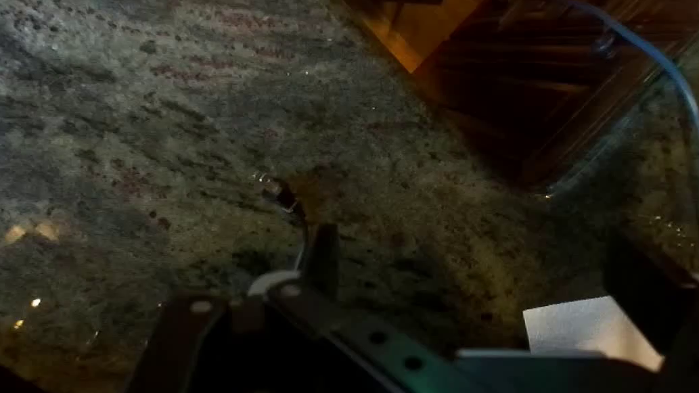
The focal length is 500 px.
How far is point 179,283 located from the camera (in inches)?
16.79

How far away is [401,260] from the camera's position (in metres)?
0.458

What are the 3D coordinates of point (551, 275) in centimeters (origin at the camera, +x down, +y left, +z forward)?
(8.0, -20.4, 49.4)

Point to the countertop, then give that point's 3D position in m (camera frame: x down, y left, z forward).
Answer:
[143,112], at (-0.064, 0.155, 0.383)

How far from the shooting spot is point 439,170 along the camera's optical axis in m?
0.440

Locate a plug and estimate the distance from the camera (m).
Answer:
[284,198], 0.404 m

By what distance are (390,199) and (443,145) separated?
0.067m

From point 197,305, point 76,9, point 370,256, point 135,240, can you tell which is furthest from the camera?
point 370,256

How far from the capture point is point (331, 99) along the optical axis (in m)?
0.404

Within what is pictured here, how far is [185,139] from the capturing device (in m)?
0.394

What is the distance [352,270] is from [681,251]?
1.178ft

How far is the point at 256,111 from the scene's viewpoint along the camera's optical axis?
0.397 meters

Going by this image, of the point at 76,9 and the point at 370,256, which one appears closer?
the point at 76,9

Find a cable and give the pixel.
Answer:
(686, 93)

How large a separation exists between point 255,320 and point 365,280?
1.146 ft

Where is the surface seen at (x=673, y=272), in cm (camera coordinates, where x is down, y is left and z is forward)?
(1.9, -8.3, 12.3)

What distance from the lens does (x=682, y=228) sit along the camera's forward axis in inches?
20.01

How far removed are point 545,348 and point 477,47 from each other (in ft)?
2.249

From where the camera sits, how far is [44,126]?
0.374m

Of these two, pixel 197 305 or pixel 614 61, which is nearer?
pixel 197 305
